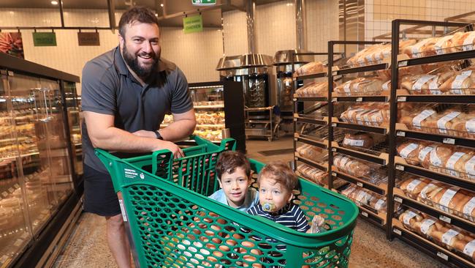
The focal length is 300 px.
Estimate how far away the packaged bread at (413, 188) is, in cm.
251.3
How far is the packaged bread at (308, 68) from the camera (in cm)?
379.9
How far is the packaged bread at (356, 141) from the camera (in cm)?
323.4
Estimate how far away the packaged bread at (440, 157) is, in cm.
230.7
